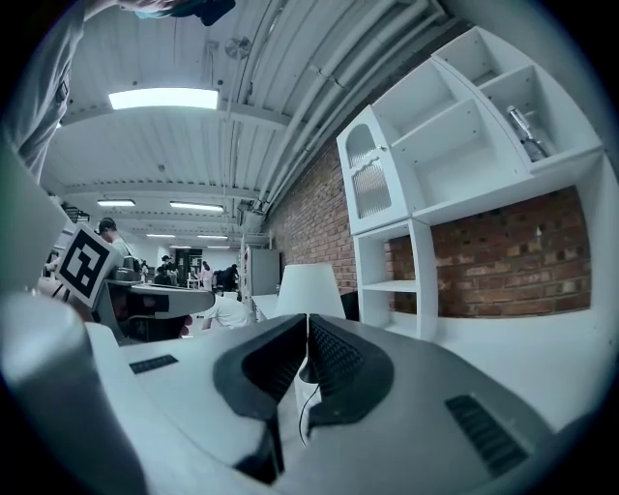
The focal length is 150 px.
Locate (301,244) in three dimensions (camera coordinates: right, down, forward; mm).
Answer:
(-117, -18, 1944)

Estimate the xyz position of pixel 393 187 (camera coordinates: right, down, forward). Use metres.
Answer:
(0.317, -0.223, 0.494)

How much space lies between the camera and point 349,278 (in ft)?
3.704

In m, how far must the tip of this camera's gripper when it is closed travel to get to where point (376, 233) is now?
0.584

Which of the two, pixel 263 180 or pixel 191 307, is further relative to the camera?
pixel 263 180

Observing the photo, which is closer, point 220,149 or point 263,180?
point 220,149

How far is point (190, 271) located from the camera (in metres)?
3.812

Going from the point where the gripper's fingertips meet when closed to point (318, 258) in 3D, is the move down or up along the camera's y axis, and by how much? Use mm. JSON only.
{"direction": "down", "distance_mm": 88}

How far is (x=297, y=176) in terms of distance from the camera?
2158 mm

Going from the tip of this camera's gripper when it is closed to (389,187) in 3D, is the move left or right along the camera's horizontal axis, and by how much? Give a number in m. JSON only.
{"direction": "right", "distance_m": 0.316}

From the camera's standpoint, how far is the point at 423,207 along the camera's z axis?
54.0 cm

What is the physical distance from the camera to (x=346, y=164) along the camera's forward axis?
0.725m

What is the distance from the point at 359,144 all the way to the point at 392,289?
70.6 cm

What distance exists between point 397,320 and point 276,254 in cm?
222.8

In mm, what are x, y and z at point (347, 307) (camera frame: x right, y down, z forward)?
(178, 295, 648)

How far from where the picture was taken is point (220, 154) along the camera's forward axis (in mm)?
1900

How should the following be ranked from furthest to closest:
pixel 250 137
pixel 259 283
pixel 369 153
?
pixel 259 283 → pixel 250 137 → pixel 369 153

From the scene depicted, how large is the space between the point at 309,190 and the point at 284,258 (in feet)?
4.080

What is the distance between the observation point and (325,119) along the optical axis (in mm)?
1322

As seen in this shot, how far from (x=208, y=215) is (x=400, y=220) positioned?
457.9 centimetres

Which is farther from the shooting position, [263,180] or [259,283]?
[263,180]

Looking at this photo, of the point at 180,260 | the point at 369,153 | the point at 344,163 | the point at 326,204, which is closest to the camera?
the point at 369,153

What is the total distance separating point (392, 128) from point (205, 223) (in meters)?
4.642

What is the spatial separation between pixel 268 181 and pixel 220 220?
97.76 inches

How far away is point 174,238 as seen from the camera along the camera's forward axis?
11.744 feet

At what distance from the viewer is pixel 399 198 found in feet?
1.542

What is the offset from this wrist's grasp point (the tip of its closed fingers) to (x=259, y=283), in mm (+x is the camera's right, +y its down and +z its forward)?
(-846, 597, 2257)
